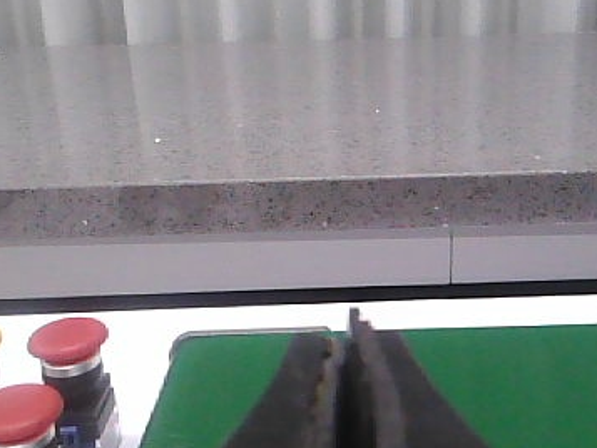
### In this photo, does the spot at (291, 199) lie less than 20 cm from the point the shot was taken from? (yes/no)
no

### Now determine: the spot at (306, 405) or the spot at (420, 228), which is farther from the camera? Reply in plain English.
The spot at (420, 228), I'd say.

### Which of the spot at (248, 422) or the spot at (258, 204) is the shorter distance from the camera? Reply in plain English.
The spot at (248, 422).

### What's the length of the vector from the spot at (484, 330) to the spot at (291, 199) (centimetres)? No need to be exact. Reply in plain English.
~20 cm

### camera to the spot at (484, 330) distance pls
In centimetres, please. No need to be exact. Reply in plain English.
That's 41 cm.

